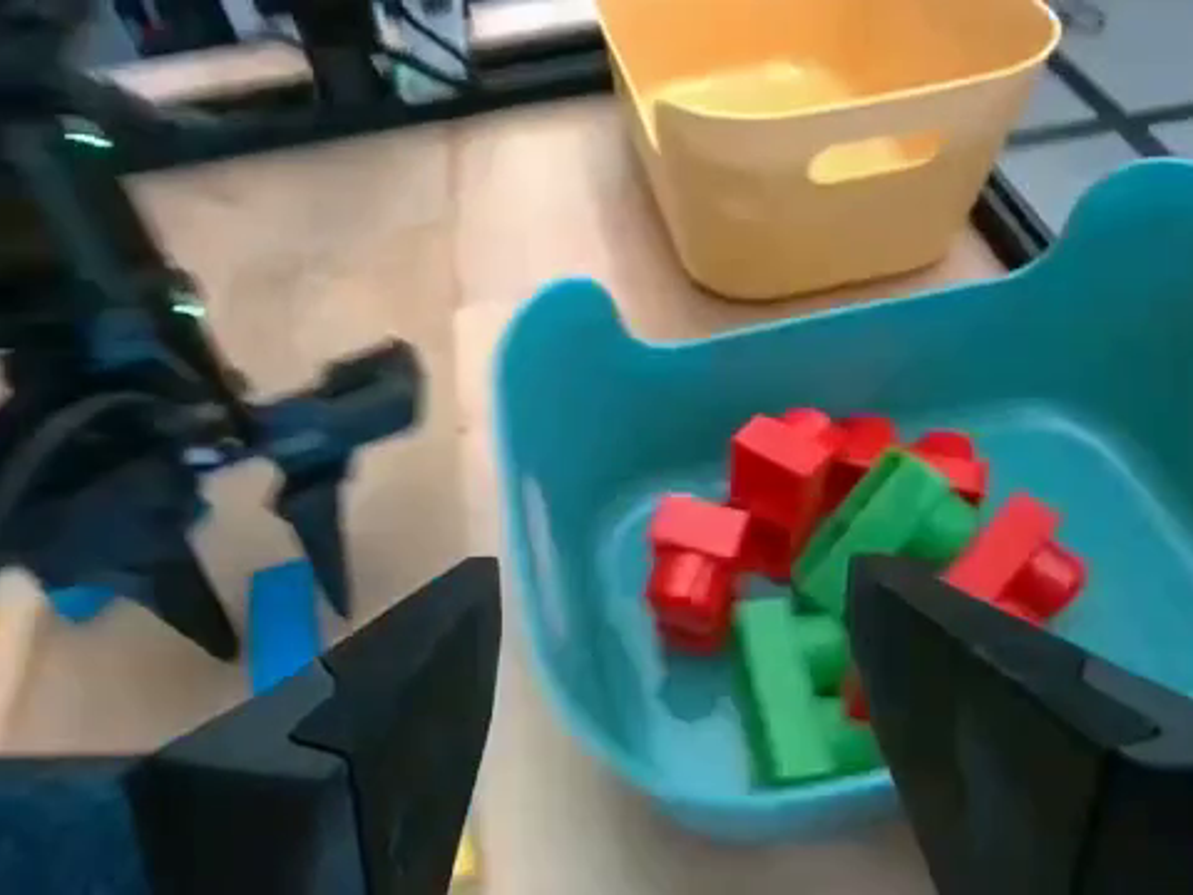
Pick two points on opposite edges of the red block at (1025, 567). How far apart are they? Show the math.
Actual size: about 3.8 cm
Edges: (980, 530), (1067, 601)
Size in the image = sqrt((1067 - 980)^2 + (601 - 530)^2) = 112 px
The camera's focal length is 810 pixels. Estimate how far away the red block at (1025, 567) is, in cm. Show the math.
Distance = focal length * actual size / size in the image = 810 * 3.8 / 112 = 27.5 cm
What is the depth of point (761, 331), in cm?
31.4
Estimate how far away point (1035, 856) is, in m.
0.07
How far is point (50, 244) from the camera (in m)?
0.23
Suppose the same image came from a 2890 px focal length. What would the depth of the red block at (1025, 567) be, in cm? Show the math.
Distance = focal length * actual size / size in the image = 2890 * 3.8 / 112 = 98.1 cm
